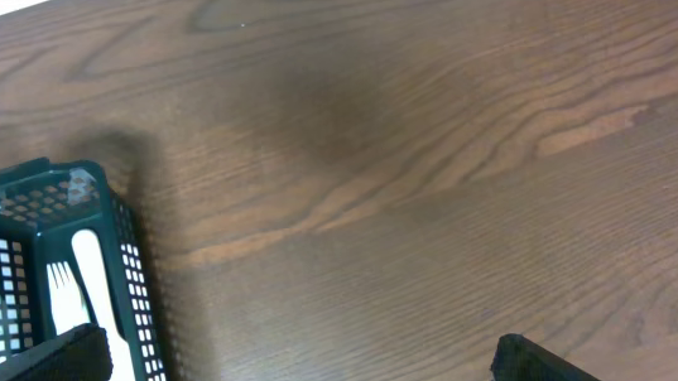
The fork @ (x=70, y=312) sits on which side of the fingers, left or right?
left
Is the gripper currently to the right of the black basket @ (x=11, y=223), so that it must move left? (Y/N)
Y
what is distance of the fork @ (x=70, y=312) to the camera
362 mm
